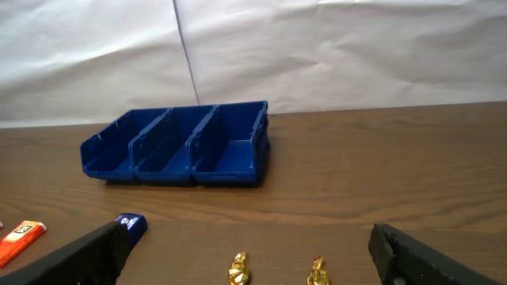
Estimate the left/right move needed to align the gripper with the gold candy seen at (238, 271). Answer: I'd say 16 millimeters left.
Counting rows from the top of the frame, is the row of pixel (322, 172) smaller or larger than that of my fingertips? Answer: The row number is smaller for pixel (322, 172).
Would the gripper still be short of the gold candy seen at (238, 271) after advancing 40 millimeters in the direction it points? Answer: yes
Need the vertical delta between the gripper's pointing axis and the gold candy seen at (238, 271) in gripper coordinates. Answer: 168 millimeters down in the tool frame.
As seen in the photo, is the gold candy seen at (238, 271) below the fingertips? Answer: Yes.
